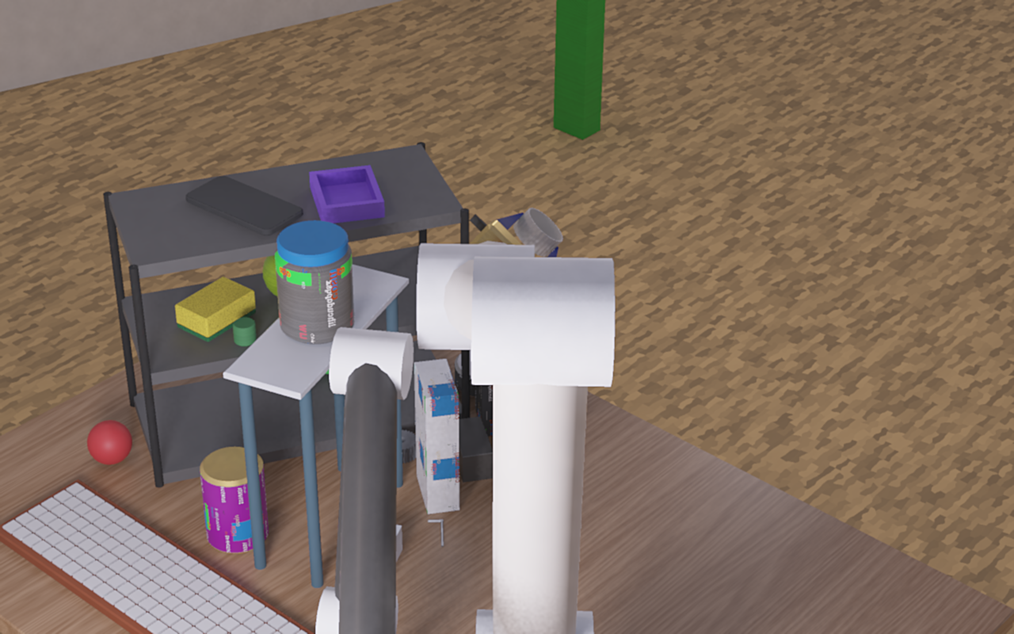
> Tell me if the ball @ (109, 442) is nearer to the camera than 10ft. (Y/N)
Y
> How far into the scene is the cylinder @ (244, 331), counting from the camera?
7.5ft
> Need depth of the box @ (436, 435) from the camera.
7.3ft
